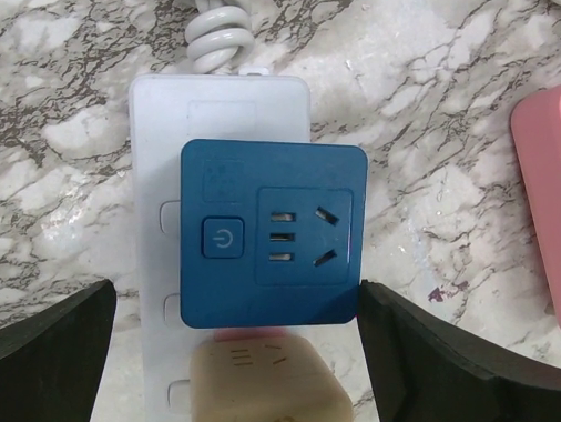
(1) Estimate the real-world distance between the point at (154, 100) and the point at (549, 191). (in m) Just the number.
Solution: 0.199
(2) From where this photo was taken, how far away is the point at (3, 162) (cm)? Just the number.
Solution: 20.0
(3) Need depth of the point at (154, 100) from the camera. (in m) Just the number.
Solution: 0.181
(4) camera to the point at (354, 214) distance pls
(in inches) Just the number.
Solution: 5.6
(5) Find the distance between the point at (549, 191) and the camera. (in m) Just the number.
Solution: 0.228
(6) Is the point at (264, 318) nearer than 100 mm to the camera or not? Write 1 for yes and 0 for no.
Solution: 0
